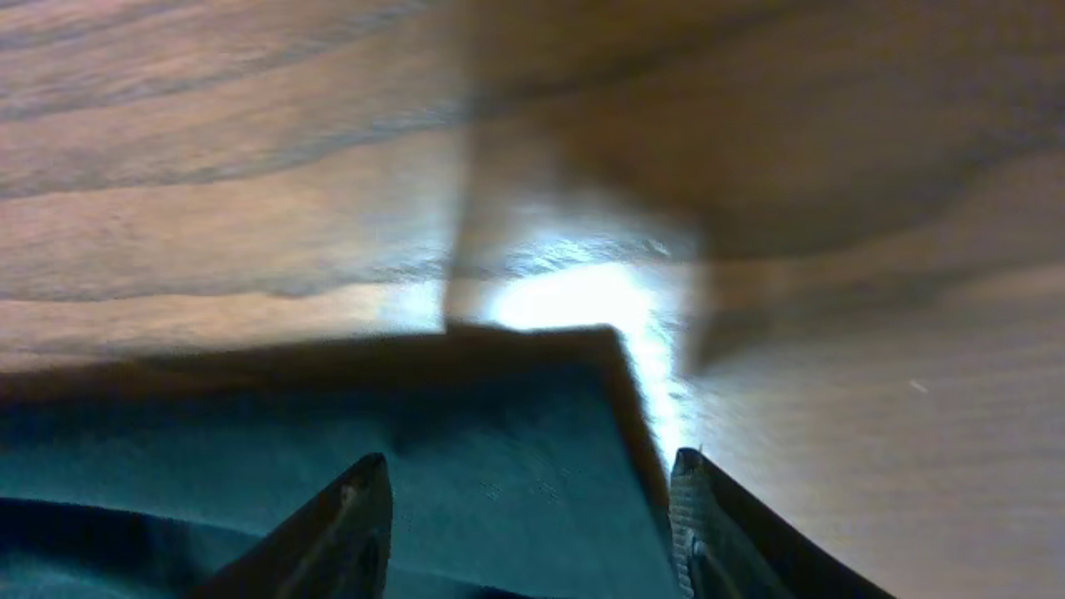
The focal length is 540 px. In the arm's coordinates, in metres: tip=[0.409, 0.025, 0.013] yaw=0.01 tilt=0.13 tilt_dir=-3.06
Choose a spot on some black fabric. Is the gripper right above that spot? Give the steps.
Black fabric: pixel (526, 521)
Where the gripper would land: (541, 417)
Error right in the image ≈ -0.003 m
Error up in the image ≈ -0.028 m
Image right, in the arm's axes = (cos(yaw), sin(yaw)) = (cos(0.01), sin(0.01)) = (1.000, 0.010)
Image up, in the arm's axes = (-sin(yaw), cos(yaw)) = (-0.010, 1.000)
Move = error right × image right + error up × image up = -0.003 × (1.000, 0.010) + (-0.028) × (-0.010, 1.000) = (-0.003, -0.028) m
Target = tip + move = (0.409, 0.025) + (-0.003, -0.028) = (0.406, -0.003) m
Distance to move = √((-0.003)² + (-0.028)²) = 0.028 m
Lined up (within 0.02 m)? 0.028 ≥ 0.02, so no
